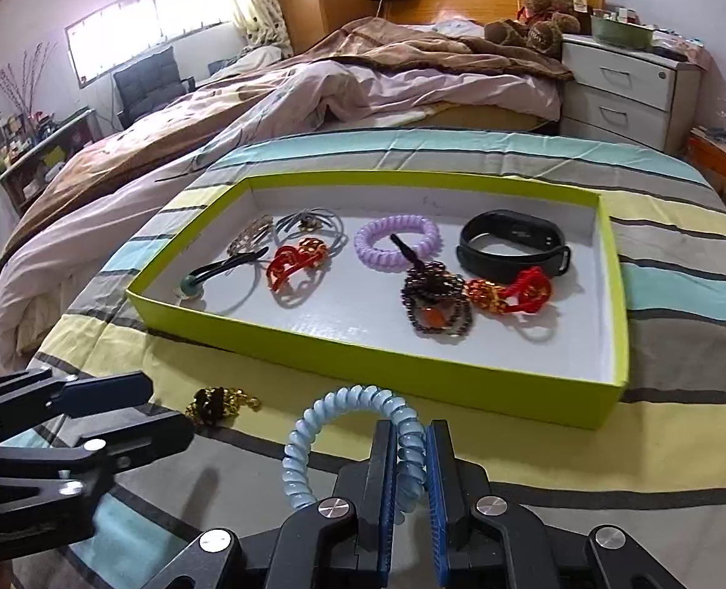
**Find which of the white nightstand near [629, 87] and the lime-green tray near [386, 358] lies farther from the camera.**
the white nightstand

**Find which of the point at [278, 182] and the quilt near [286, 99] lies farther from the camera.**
the quilt near [286, 99]

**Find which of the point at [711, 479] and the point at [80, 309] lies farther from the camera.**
the point at [80, 309]

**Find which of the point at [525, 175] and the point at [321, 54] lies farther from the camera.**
the point at [321, 54]

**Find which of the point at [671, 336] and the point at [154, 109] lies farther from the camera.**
the point at [154, 109]

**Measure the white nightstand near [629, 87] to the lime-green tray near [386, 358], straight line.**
121.8 centimeters

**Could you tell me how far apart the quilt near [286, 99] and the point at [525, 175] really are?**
58.7 centimeters

